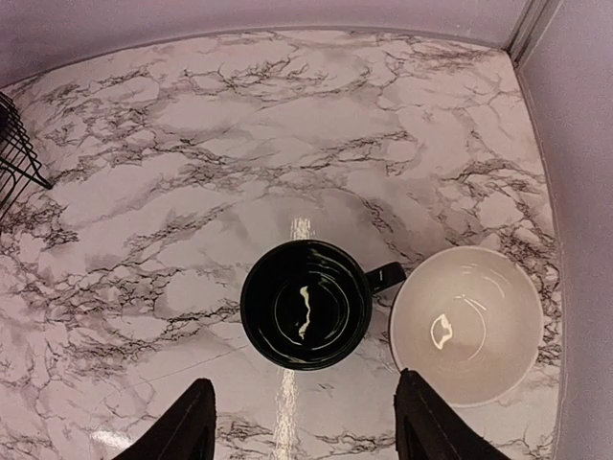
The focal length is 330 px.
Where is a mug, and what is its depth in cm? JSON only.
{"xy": [307, 292], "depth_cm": 29.5}
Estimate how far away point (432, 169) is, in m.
0.33
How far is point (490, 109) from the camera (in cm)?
34.6
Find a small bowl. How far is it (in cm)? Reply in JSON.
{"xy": [466, 316], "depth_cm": 24.7}
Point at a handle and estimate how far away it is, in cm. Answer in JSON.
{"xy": [388, 275], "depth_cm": 22.9}
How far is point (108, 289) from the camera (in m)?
0.32
